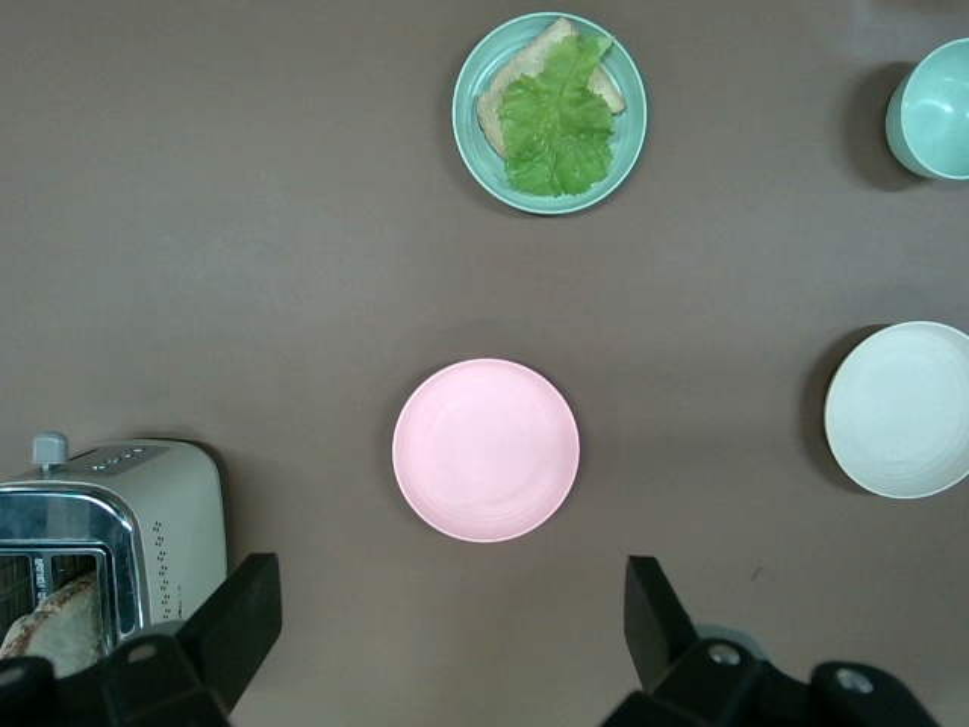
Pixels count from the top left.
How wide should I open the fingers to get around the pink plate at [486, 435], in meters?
0.20m.

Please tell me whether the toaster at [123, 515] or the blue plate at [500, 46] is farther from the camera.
The blue plate.

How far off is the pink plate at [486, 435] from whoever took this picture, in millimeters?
643mm.

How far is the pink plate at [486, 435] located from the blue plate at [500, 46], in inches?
16in.

